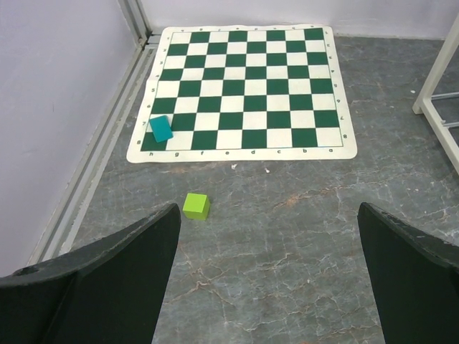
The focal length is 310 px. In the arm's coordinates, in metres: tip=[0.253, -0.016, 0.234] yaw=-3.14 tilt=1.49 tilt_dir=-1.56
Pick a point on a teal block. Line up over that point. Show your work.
Teal block: at (161, 128)
Where the gripper would land: (275, 309)
Offset right in the picture ≈ -0.168 m
Offset up in the picture ≈ 0.244 m
Picture right, in the arm's axes = (cos(yaw), sin(yaw)) = (cos(-3.14), sin(-3.14)) = (-1.000, -0.002)
Picture up, in the arm's axes = (-sin(yaw), cos(yaw)) = (0.002, -1.000)
Move = offset right · picture right + offset up · picture up = -0.168 · (-1.000, -0.002) + 0.244 · (0.002, -1.000) = (0.168, -0.244) m
Goal = tip + move = (0.253, -0.016) + (0.168, -0.244) = (0.421, -0.260) m
Length of the move = √(0.168² + (-0.244)²) = 0.296 m
Lined up before the move (within 0.02 m)? 0.296 ≥ 0.02, so no
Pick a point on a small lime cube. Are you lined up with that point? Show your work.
Small lime cube: at (196, 205)
Where the gripper would land: (275, 309)
Offset right in the picture ≈ -0.096 m
Offset up in the picture ≈ 0.114 m
Picture right, in the arm's axes = (cos(yaw), sin(yaw)) = (cos(-3.14), sin(-3.14)) = (-1.000, -0.002)
Picture up, in the arm's axes = (-sin(yaw), cos(yaw)) = (0.002, -1.000)
Move = offset right · picture right + offset up · picture up = -0.096 · (-1.000, -0.002) + 0.114 · (0.002, -1.000) = (0.096, -0.114) m
Goal = tip + move = (0.253, -0.016) + (0.096, -0.114) = (0.349, -0.130) m
Length of the move = √(0.096² + (-0.114)²) = 0.149 m
Lined up (within 0.02 m)? 0.149 ≥ 0.02, so no
